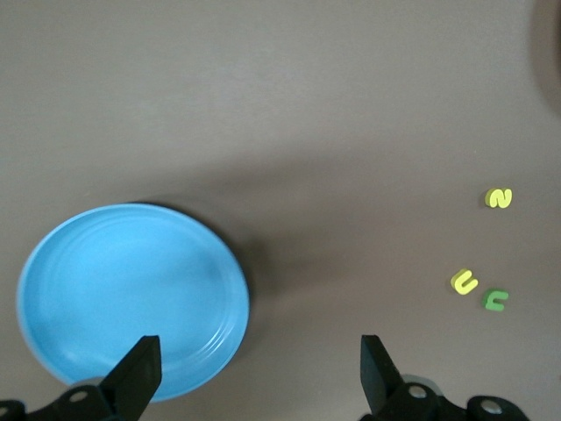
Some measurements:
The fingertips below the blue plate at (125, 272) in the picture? Yes
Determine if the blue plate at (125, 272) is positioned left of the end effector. Yes
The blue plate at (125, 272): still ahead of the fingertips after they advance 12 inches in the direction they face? No
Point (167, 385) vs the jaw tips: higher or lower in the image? Lower
